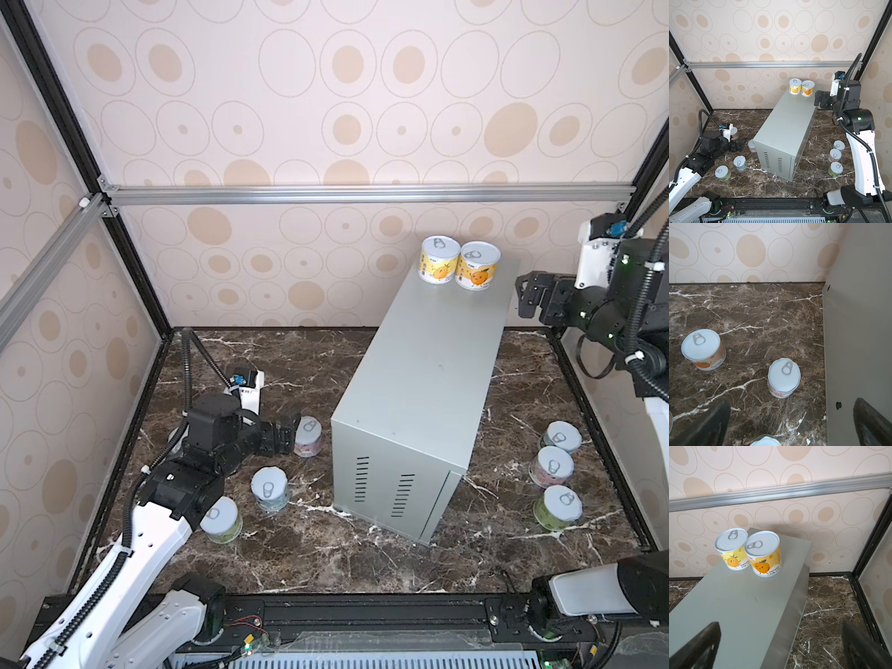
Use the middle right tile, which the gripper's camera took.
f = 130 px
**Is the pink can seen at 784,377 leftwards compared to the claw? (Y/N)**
Y

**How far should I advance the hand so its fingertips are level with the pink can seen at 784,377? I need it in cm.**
Around 14.9 centimetres

